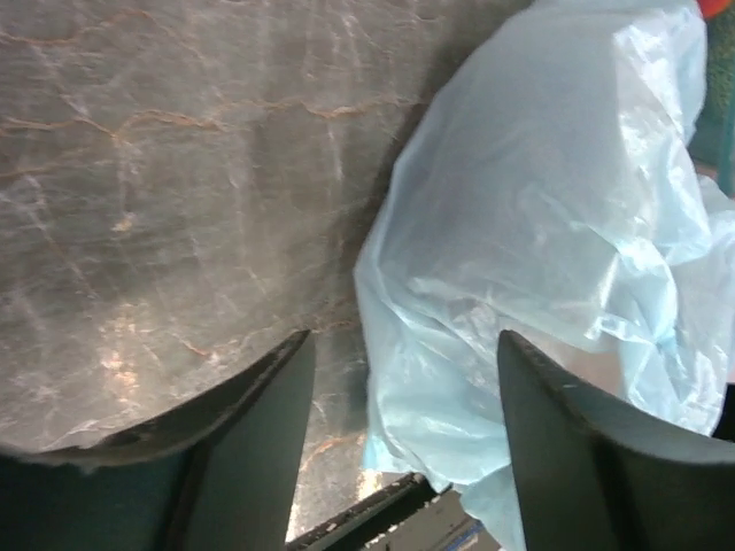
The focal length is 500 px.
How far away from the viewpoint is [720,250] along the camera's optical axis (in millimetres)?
198

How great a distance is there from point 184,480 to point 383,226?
146 millimetres

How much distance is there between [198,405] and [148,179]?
8.8 cm

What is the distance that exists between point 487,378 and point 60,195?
0.146 meters

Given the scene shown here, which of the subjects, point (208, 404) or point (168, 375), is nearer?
point (208, 404)

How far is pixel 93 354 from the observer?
6.22 inches

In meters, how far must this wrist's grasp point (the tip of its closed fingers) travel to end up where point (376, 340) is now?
0.046

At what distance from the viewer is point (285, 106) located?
0.580 ft

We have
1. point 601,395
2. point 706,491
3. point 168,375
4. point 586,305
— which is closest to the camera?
point 706,491

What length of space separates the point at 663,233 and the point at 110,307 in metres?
0.191

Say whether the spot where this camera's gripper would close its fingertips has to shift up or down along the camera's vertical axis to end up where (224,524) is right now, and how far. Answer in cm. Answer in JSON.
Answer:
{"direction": "down", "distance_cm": 1.9}

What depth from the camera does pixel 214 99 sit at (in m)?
0.160

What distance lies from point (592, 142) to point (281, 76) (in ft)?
0.353

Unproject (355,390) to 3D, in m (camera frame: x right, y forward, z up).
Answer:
(-0.005, 0.245, -0.057)

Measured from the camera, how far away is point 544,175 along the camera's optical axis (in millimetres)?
167

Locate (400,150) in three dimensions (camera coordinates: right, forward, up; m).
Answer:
(0.015, 0.220, 0.055)

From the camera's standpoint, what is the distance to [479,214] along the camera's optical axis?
0.177 meters

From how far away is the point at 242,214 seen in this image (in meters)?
0.178

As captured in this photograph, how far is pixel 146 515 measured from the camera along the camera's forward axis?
5.7 centimetres

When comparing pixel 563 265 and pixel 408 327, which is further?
pixel 408 327

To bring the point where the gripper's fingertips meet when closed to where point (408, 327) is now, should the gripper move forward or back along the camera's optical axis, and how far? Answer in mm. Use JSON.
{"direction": "forward", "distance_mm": 39}

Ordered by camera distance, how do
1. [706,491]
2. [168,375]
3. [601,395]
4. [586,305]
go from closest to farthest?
[706,491], [601,395], [586,305], [168,375]

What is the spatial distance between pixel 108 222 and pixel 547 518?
0.138 m

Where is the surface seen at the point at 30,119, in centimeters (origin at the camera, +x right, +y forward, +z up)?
(-8.4, 13.1, 3.9)

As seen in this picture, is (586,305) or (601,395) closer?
(601,395)

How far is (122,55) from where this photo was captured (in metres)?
0.140

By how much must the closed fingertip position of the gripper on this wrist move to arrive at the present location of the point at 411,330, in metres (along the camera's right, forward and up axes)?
(0.005, 0.039, -0.002)
